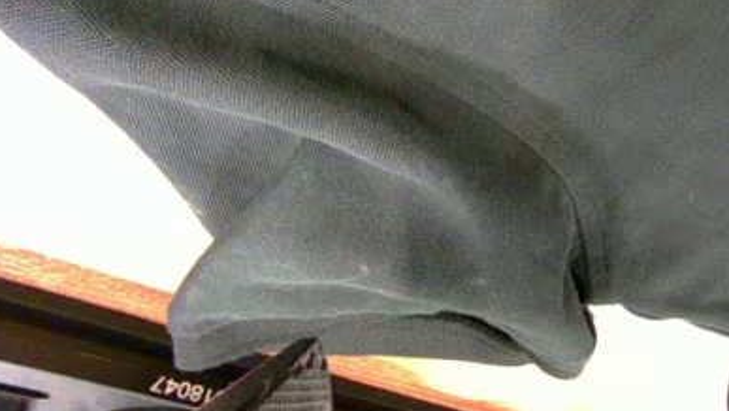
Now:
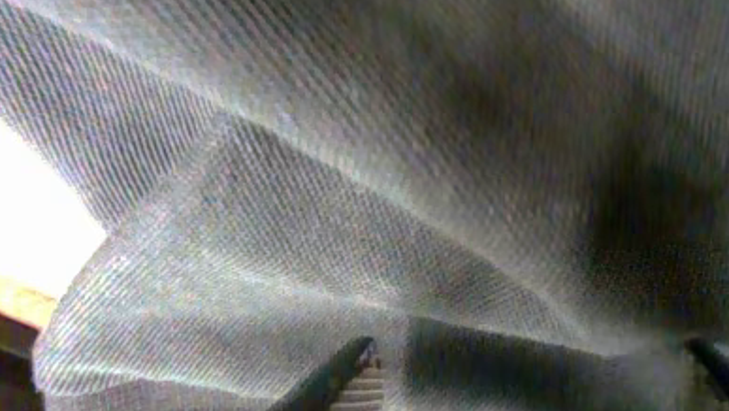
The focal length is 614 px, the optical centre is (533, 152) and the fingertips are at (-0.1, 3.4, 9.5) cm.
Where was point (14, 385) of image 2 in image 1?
[169, 362]
